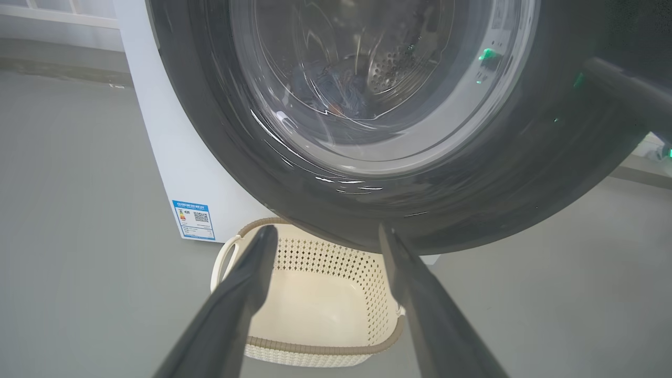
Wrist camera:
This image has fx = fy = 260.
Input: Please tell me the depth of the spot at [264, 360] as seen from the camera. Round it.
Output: 37 cm
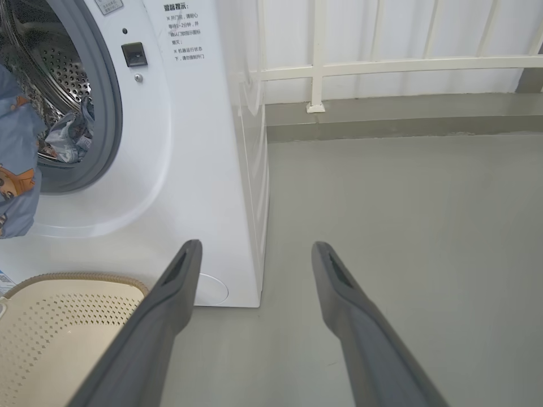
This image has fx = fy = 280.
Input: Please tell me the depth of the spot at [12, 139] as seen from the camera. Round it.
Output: 26 cm
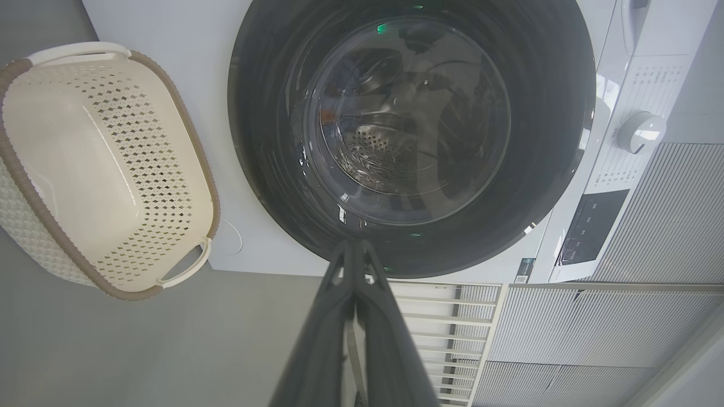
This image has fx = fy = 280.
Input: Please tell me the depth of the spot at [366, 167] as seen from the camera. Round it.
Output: 43 cm
